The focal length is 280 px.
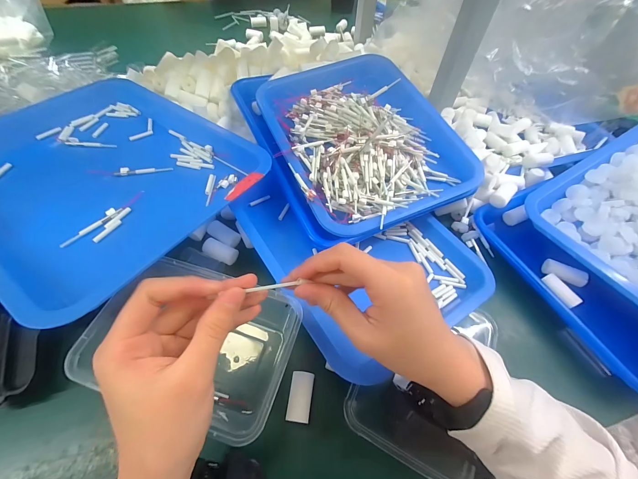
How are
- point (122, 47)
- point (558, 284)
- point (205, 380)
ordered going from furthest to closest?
point (122, 47)
point (558, 284)
point (205, 380)

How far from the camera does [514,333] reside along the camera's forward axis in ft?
1.015

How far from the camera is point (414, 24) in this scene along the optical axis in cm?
49.1

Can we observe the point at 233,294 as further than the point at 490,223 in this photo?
No

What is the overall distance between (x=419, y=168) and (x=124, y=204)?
348 millimetres

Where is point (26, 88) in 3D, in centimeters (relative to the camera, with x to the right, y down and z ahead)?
(-40.3, -20.8, 38.0)

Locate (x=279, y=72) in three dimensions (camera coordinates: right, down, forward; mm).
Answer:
(-63, -266, 441)

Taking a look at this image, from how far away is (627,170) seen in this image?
34.4 cm

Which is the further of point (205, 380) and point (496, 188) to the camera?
point (496, 188)

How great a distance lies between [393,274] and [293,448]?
7.36 inches

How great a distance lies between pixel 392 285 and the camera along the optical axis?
16.2 centimetres

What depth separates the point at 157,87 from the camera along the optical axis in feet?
1.403

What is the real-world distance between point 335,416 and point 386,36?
2.048ft

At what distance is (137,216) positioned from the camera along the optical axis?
30.0cm

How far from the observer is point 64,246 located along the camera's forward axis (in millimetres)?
270

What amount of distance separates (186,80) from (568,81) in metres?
0.606

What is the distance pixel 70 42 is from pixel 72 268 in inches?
34.24

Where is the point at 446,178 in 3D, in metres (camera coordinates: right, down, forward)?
(0.167, -0.080, 0.360)

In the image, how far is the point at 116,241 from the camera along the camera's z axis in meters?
0.281

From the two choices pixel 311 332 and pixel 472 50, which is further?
pixel 472 50

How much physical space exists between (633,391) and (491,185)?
251 millimetres

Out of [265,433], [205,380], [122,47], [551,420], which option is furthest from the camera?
[122,47]

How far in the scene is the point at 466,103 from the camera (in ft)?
1.703
